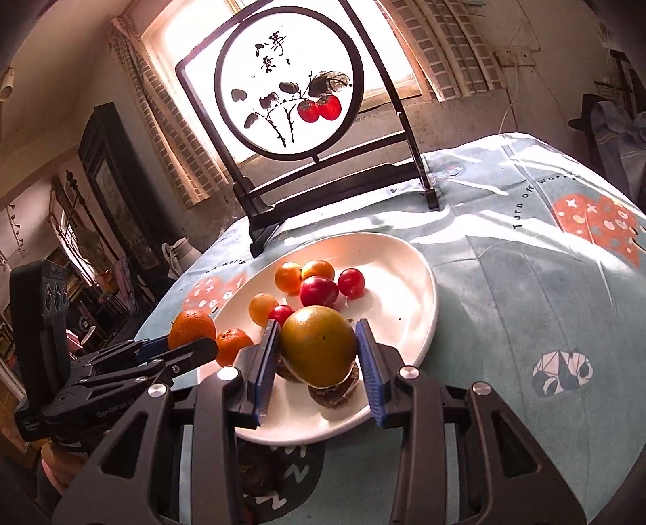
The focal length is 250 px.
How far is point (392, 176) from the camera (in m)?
0.404
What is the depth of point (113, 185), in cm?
118.2
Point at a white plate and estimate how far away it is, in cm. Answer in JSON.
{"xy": [398, 303], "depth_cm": 22.1}
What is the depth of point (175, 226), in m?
1.508
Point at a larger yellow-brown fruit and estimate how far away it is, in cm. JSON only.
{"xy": [317, 338], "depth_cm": 10.4}
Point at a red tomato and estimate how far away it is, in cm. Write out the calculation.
Location: (351, 279)
Edges: (351, 268), (351, 299)
Size in pixels = 299 - 268 = 31 px
Physical size: about 3.1 cm
Depth = focal length * physical size / size in pixels = 250 * 3.1 / 31 = 25.0 cm
